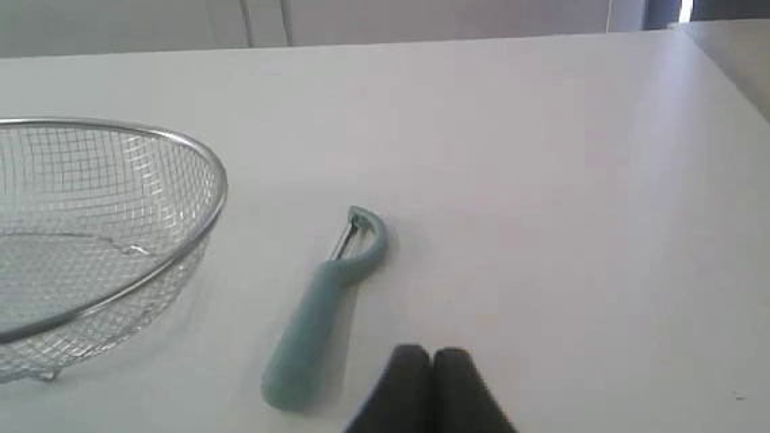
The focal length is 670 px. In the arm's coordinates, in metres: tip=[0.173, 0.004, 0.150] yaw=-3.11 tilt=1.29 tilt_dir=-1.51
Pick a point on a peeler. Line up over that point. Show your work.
Peeler: at (314, 318)
Spot straight below the gripper: below the picture
Gap right in the picture ≈ -0.073 m
Gap up in the picture ≈ 0.176 m
Picture right, in the arm's axes = (cos(yaw), sin(yaw)) = (cos(-3.11), sin(-3.11)) = (-1.000, -0.032)
Picture up, in the arm's axes = (-sin(yaw), cos(yaw)) = (0.032, -1.000)
Move = gap right * picture right + gap up * picture up = -0.073 * (-1.000, -0.032) + 0.176 * (0.032, -1.000) = (0.079, -0.174) m
Goal = tip + move = (0.173, 0.004) + (0.079, -0.174) = (0.252, -0.170) m
Distance to move = sqrt(0.079^2 + (-0.174)^2) = 0.191 m
Lined up to begin with (within 0.02 m)? 0.191 >= 0.02, so no
